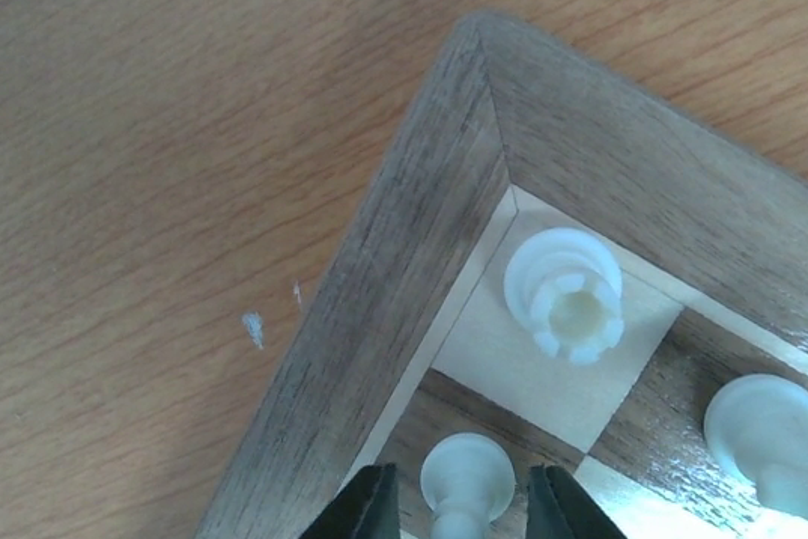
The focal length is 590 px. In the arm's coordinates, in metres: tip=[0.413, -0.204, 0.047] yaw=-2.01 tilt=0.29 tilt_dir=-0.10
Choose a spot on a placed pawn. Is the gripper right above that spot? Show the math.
Placed pawn: pixel (468, 479)
Going straight down, the gripper lands at: (465, 503)
Gap right in the picture ≈ 0.001 m
Gap up in the picture ≈ 0.004 m
Picture right, in the arm's axes = (cos(yaw), sin(yaw)) = (cos(-2.01), sin(-2.01)) = (-0.425, -0.905)
Picture up, in the arm's axes = (-sin(yaw), cos(yaw)) = (0.905, -0.425)
Move = gap right × picture right + gap up × picture up = 0.001 × (-0.425, -0.905) + 0.004 × (0.905, -0.425) = (0.003, -0.003) m
Goal = tip + move = (0.413, -0.204) + (0.003, -0.003) = (0.416, -0.207) m
Length of the move = √(0.003² + (-0.003)²) = 0.004 m
Lined up (within 0.02 m)? 0.004 < 0.02, so yes
